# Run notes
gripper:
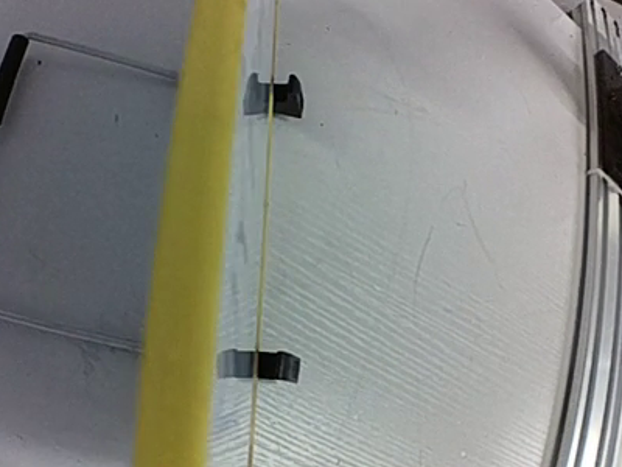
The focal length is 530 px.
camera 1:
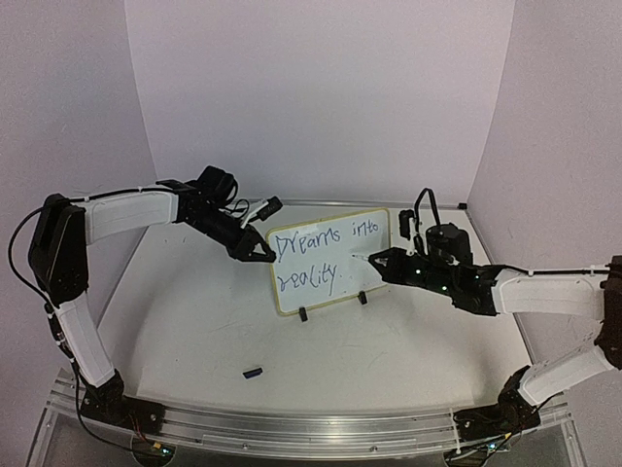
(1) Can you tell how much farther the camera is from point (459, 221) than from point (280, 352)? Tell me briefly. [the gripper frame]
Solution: About 10.9 cm.
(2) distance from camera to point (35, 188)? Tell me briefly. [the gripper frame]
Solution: 23.6 cm or so.
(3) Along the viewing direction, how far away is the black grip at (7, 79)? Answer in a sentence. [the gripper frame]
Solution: The depth is 23.8 cm.
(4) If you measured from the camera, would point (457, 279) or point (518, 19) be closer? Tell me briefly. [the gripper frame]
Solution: Point (457, 279).
